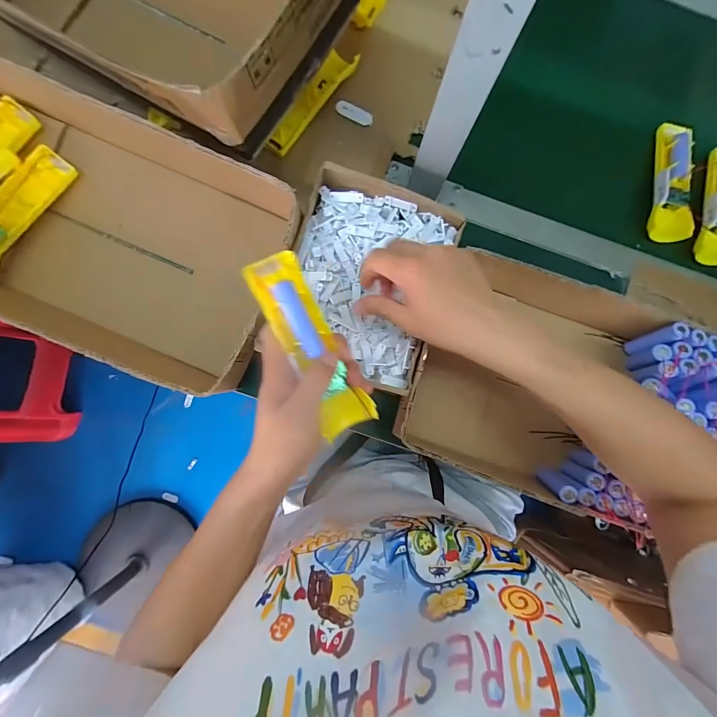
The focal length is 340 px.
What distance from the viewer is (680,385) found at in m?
0.357

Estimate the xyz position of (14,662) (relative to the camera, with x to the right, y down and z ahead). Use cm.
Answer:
(-63.4, 55.9, 62.4)

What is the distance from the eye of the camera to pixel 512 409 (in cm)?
42.3

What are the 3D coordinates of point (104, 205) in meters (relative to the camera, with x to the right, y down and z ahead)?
(-0.301, -0.182, 0.400)

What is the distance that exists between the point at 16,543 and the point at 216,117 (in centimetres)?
147.5

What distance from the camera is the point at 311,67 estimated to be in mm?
345

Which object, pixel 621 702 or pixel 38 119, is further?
pixel 38 119

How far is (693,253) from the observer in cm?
44.1

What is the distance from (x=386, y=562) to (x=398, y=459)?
1.031 ft

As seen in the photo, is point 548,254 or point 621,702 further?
point 548,254

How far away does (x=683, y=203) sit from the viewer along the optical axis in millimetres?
430

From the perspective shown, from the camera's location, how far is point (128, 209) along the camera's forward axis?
1.319 ft

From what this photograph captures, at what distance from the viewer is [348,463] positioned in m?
0.516

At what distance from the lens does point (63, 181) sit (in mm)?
391

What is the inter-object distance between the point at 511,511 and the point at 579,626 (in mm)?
416

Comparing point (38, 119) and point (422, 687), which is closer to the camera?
point (422, 687)

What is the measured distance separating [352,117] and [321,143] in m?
0.053

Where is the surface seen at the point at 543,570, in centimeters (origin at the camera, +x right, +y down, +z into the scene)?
(12.1, 13.9, 22.1)

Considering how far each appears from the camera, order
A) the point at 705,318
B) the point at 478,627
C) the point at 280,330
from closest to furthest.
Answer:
the point at 478,627
the point at 280,330
the point at 705,318

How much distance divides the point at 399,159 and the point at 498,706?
1.652ft

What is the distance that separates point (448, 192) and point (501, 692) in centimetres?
46.5

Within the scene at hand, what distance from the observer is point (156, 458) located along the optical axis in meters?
1.069

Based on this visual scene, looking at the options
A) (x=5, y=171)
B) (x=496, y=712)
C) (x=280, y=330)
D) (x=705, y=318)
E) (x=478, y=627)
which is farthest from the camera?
(x=705, y=318)
